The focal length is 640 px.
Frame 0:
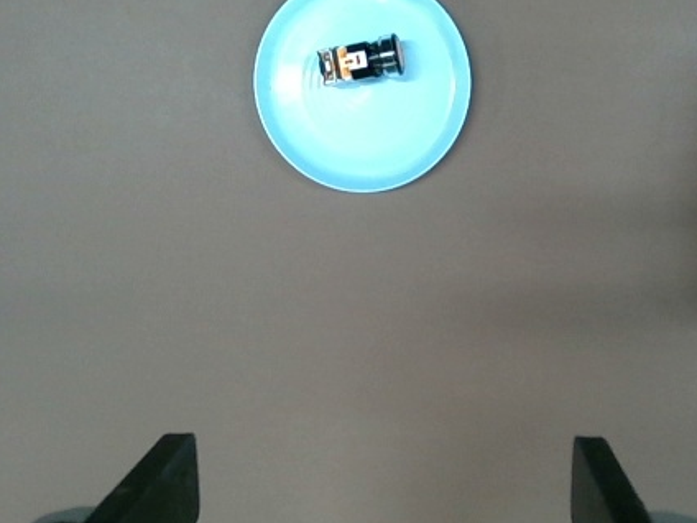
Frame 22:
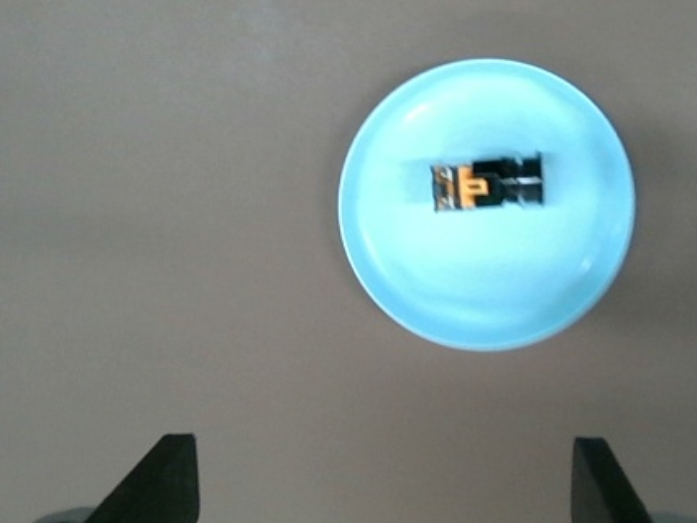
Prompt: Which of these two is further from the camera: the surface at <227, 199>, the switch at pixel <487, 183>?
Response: surface at <227, 199>

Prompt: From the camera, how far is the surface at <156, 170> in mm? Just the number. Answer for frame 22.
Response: 442

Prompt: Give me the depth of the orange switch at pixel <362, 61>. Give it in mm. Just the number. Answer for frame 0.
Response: 516

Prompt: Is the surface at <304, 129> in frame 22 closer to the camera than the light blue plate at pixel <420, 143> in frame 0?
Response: yes

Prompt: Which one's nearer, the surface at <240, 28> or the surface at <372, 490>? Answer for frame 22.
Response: surface at <240, 28>

